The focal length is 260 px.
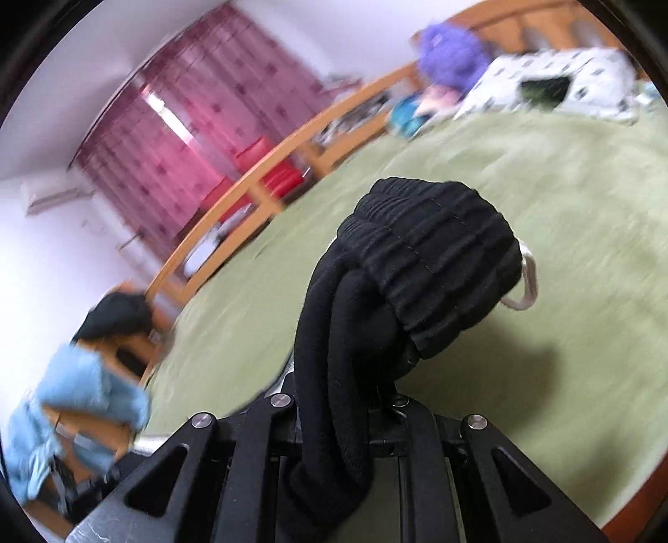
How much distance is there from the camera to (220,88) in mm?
1696

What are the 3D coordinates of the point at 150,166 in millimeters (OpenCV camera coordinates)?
(-1828, -1146, 1815)

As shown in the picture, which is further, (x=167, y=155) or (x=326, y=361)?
(x=167, y=155)

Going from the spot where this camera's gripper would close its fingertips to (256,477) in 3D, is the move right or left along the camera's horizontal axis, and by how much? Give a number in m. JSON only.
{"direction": "left", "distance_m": 0.021}

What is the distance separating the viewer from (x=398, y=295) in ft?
0.248

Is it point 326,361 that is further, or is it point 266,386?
point 266,386

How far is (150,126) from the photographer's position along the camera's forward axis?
163.8 centimetres

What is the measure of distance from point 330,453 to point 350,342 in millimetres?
36

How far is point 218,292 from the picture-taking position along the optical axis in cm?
95.8

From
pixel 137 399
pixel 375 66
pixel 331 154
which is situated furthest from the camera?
pixel 375 66

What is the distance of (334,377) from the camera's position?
7.5 centimetres

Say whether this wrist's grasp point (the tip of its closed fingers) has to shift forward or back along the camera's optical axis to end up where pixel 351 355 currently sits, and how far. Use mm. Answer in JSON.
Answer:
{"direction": "back", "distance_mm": 53}

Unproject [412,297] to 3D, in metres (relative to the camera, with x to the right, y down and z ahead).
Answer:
(0.022, 0.004, 0.074)

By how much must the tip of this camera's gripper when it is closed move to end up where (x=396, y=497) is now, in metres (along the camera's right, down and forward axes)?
(0.045, 0.131, 0.020)

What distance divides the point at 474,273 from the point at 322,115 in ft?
3.673

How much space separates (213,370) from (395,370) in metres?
0.570

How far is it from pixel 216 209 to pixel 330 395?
112.4 cm

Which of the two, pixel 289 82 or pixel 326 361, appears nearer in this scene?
pixel 326 361

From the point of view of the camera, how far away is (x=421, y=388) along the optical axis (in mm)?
212

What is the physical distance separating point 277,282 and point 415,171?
0.432 meters

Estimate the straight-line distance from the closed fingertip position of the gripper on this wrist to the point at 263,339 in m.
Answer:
0.378

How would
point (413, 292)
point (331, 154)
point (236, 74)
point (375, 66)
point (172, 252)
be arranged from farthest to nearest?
point (172, 252)
point (236, 74)
point (375, 66)
point (331, 154)
point (413, 292)

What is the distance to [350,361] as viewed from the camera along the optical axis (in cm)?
7.6

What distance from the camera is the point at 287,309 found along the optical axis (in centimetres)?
49.5

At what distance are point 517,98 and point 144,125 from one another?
9.353 feet

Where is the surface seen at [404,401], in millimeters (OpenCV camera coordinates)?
(23, 41, 82)

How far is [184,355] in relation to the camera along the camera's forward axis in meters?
0.765
